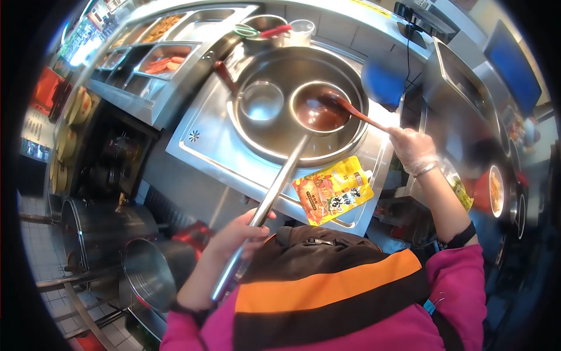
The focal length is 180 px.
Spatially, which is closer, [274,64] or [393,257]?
[393,257]

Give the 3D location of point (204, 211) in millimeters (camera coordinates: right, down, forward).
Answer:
(-642, 195, 1209)

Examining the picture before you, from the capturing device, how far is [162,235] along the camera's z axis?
3.377 feet

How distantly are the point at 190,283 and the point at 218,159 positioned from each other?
32.8 centimetres

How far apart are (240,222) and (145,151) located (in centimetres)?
137.8

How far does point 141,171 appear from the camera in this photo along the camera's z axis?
112.2 cm

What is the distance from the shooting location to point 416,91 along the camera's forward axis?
53.6cm

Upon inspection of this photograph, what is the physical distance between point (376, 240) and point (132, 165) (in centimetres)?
198.8

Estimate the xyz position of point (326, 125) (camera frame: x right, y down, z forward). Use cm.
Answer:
(10.3, -17.2, 49.4)

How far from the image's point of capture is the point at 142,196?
1.11 m

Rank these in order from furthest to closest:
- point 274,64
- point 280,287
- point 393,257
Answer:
point 274,64 → point 393,257 → point 280,287

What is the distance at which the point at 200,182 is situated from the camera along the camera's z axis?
1134 millimetres

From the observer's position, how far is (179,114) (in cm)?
51.0

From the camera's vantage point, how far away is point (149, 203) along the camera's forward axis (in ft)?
3.72

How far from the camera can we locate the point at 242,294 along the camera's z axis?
0.562ft

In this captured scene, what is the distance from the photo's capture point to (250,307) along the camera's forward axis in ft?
0.52

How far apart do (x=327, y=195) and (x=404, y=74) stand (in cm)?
57.8

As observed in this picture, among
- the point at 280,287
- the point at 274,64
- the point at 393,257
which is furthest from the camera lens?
the point at 274,64

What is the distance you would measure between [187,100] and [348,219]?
67.8 centimetres

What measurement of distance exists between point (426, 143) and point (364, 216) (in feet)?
0.83

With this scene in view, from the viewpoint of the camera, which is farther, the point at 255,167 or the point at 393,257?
the point at 255,167

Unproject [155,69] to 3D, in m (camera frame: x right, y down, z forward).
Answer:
(-0.549, -0.466, 0.447)
